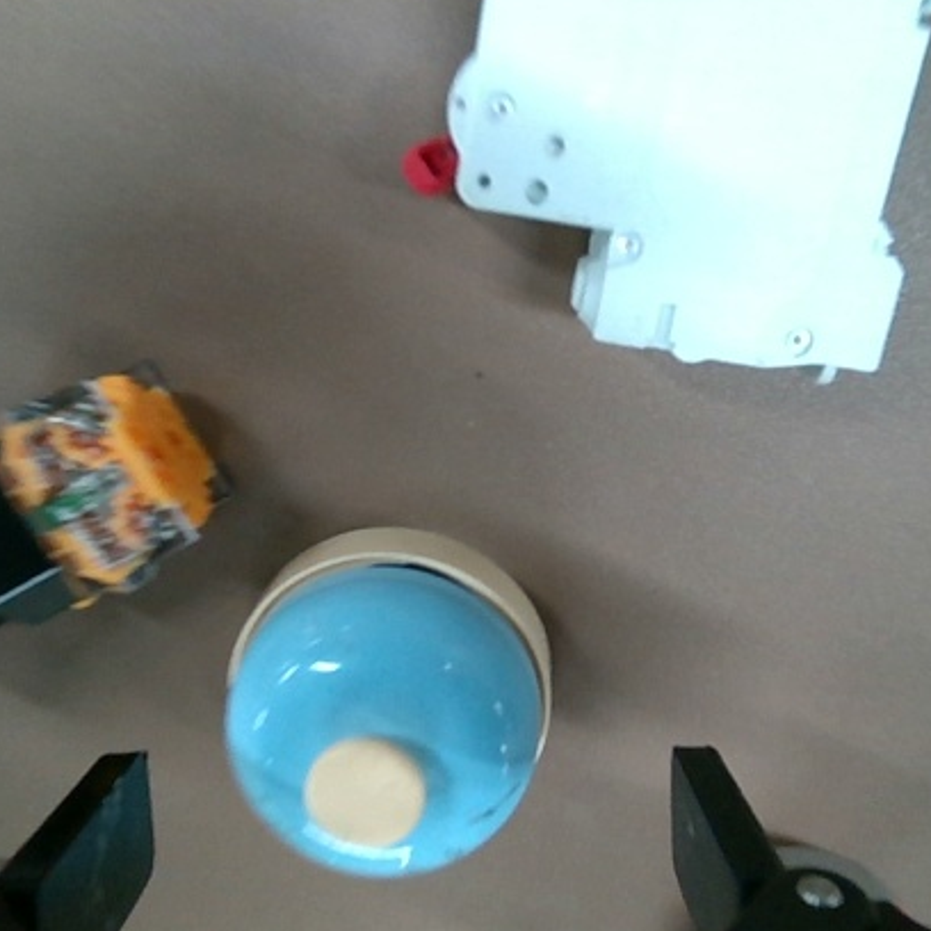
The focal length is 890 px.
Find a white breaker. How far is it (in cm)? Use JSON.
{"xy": [687, 76], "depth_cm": 12.1}
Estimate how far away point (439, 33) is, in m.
0.15
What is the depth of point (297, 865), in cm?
19.9
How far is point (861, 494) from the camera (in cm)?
17.0
